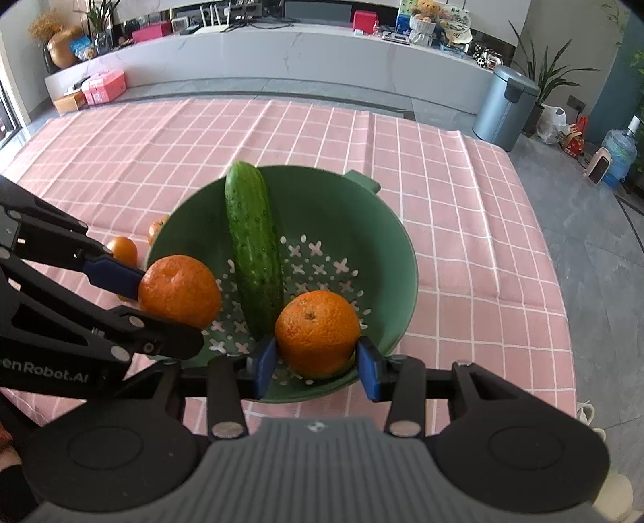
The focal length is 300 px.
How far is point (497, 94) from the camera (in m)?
1.03
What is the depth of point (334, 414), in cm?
22.2
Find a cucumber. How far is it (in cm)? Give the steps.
Position in the image: (258, 269)
Edges: (234, 253), (278, 247)
Span in pixels = √((278 - 234)² + (253 - 247)²) = 44 px
Real span ≈ 3.5 cm
Distance from the camera = focal length · real span / span in pixels = 300 · 3.5 / 44 = 23.9 cm
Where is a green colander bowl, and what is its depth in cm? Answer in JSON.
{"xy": [343, 242], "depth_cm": 28.5}
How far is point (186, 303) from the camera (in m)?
0.14
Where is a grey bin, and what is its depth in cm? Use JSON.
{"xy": [508, 104], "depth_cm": 100.9}
